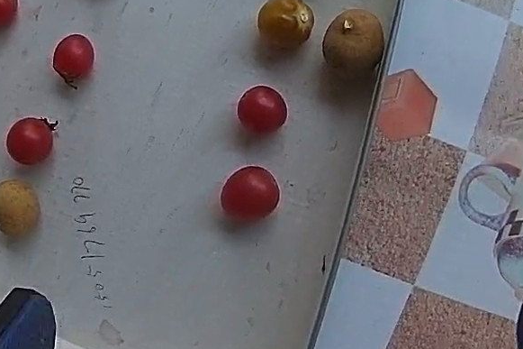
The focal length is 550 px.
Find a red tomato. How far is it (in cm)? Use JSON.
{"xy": [250, 194], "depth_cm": 22.4}
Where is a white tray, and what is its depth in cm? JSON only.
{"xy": [195, 336], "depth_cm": 24.0}
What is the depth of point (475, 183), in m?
0.234
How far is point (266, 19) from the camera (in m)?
0.229
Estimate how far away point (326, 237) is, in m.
0.238
